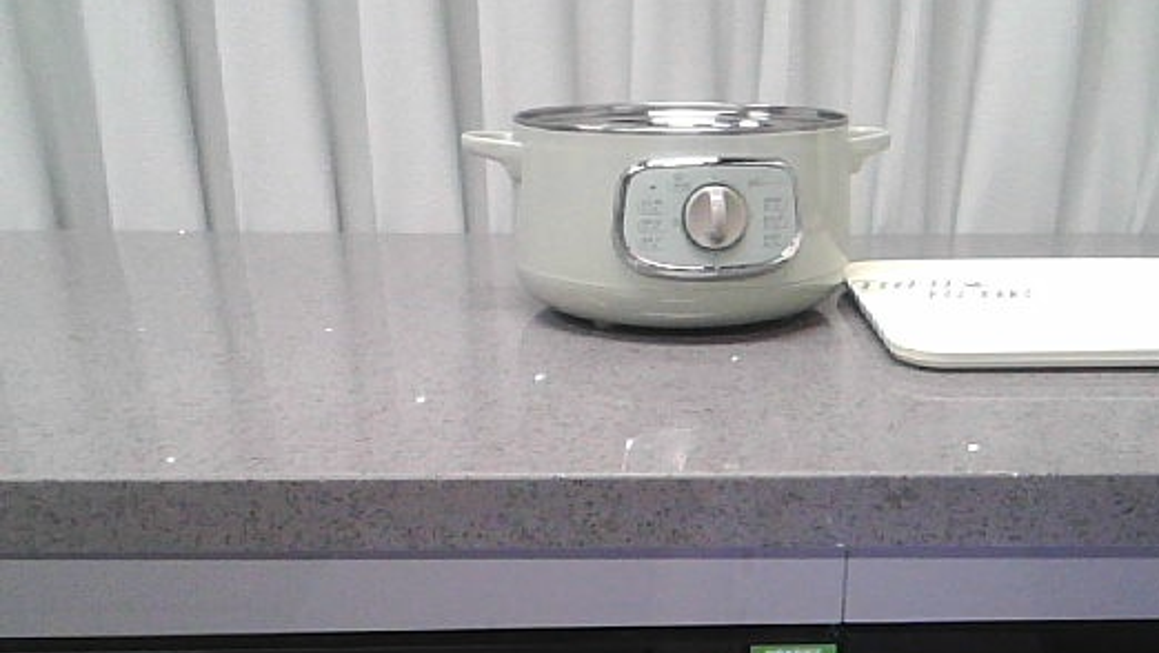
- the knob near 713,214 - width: 39 millimeters
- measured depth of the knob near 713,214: 677 millimeters
